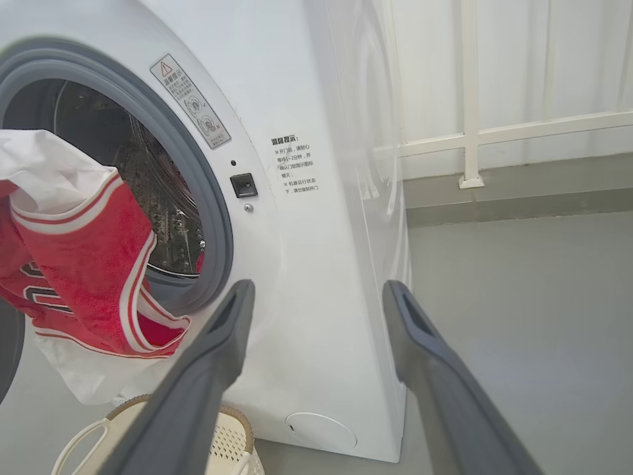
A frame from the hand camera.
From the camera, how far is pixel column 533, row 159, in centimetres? 98.3 centimetres
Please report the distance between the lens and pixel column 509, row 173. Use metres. 1.003 metres
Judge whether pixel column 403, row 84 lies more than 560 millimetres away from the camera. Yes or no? yes
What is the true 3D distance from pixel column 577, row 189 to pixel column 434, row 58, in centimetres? 50.5 centimetres
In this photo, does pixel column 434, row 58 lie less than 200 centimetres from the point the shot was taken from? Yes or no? yes
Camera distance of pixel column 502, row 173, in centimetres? 101.4 centimetres
